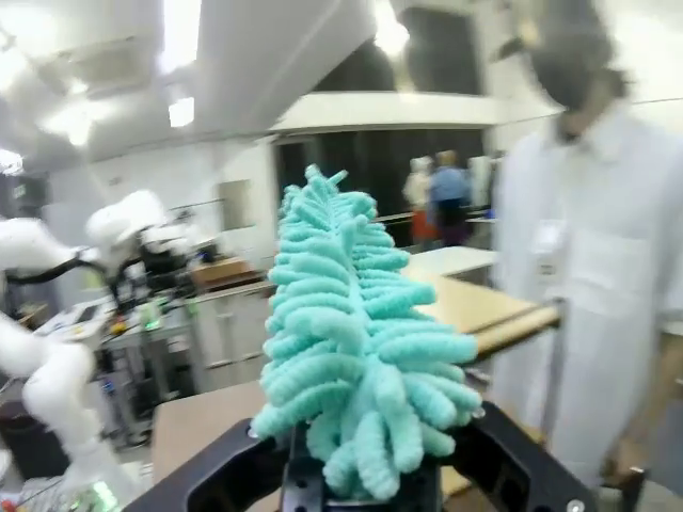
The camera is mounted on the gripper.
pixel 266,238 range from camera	708.2 centimeters
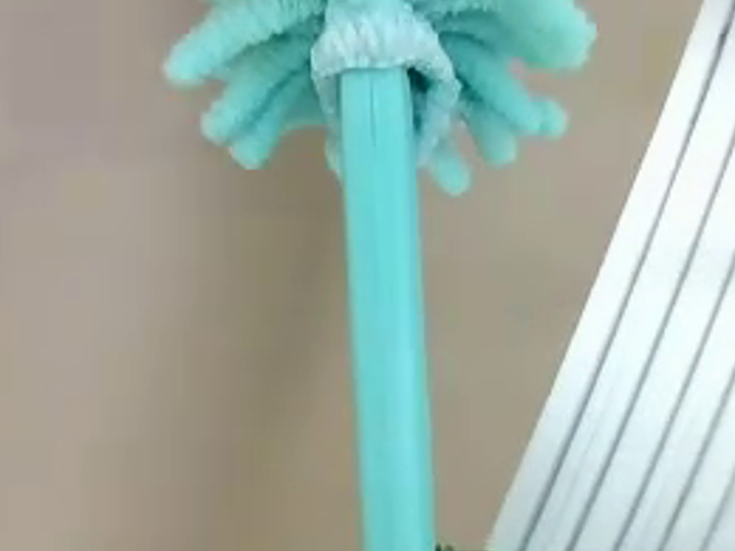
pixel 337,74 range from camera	13.3 centimeters
